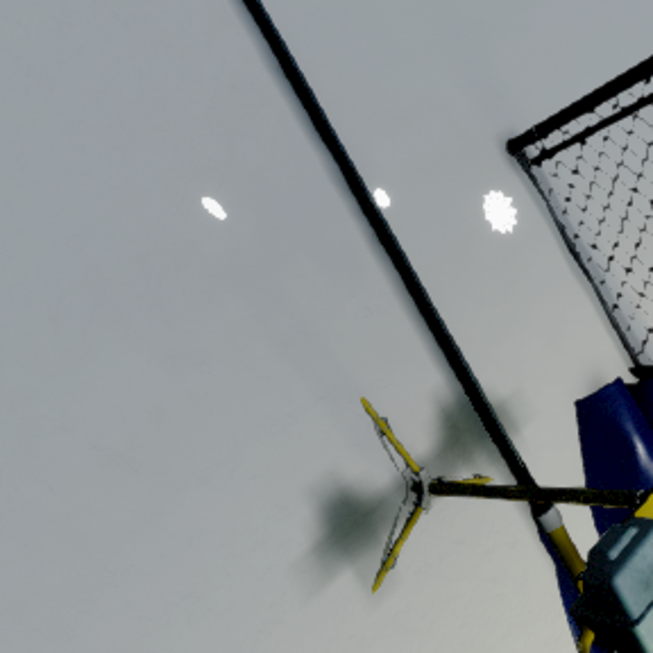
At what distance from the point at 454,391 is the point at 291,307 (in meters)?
0.94

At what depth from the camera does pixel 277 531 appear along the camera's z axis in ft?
10.4

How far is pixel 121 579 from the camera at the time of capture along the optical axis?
2929 millimetres

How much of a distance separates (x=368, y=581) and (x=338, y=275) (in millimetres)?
1342

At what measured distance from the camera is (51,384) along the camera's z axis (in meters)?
2.91

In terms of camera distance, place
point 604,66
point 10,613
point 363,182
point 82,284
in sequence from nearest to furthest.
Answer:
point 10,613 → point 82,284 → point 363,182 → point 604,66

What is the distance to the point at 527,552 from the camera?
3.66 meters

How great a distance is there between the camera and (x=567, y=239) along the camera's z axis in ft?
12.8

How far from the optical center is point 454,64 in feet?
12.4

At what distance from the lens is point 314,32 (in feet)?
11.3

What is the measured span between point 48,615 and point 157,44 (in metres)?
2.34

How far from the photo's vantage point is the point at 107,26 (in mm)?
3187

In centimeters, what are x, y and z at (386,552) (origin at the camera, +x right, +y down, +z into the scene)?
(28, 95, 333)

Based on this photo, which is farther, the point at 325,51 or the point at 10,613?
the point at 325,51

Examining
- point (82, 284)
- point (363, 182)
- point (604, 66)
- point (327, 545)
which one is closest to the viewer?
point (82, 284)

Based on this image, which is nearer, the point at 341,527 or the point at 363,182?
the point at 341,527

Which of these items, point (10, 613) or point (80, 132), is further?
point (80, 132)

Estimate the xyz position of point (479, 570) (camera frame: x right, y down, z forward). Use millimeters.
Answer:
(730, 1103, 3540)

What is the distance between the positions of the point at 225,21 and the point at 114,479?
213cm

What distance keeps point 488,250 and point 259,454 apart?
1.52 meters

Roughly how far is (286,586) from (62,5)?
2.65 metres

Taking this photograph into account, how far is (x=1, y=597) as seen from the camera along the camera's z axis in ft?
9.07

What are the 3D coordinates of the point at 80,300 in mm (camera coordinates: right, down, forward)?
(-966, -127, 2997)
